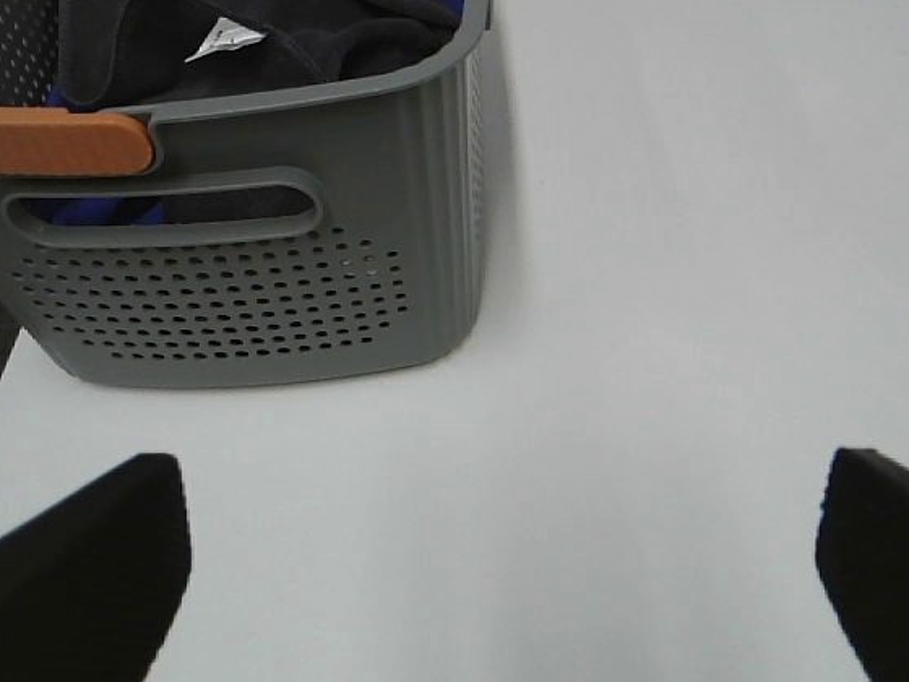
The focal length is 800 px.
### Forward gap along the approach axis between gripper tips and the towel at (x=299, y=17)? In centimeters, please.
39.7 centimeters

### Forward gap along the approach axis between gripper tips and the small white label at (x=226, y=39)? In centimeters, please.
33.4 centimeters

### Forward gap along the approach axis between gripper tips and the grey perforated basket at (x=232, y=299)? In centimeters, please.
24.1 centimeters

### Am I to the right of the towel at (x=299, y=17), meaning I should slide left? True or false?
true

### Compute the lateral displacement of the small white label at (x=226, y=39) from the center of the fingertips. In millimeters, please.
138 millimeters left

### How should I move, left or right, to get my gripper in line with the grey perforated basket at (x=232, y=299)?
left

